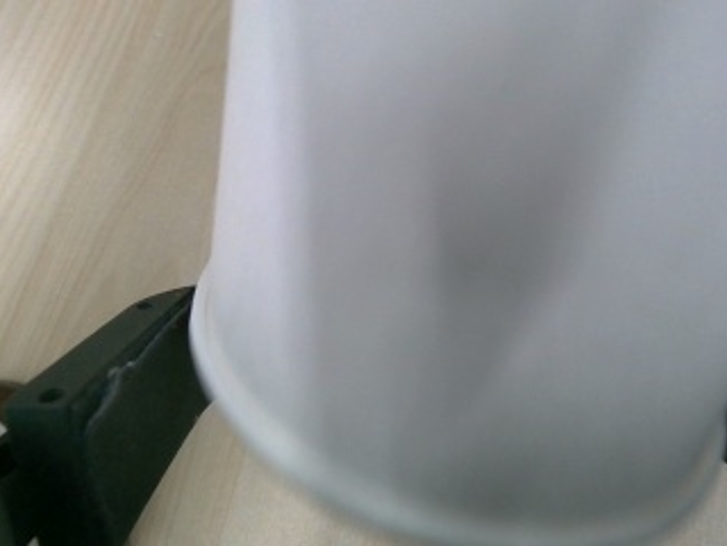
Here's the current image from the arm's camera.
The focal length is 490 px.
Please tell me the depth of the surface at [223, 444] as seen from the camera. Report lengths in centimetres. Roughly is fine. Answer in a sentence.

From the viewpoint of this photo, the surface at [223, 444] is 17 centimetres away.

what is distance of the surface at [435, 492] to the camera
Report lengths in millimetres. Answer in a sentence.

Relative to the camera, the surface at [435, 492] sits at a depth of 62 millimetres.

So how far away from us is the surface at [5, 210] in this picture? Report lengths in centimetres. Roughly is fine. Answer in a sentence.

The camera is separated from the surface at [5, 210] by 20 centimetres.

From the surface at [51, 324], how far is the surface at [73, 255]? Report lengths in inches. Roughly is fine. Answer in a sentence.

Between the surface at [51, 324] and the surface at [73, 255], the distance is 1 inch.

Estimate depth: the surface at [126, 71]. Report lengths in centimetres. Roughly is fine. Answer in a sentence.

Along the camera's viewing axis, the surface at [126, 71] is 21 centimetres out.

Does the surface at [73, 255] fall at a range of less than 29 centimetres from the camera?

yes

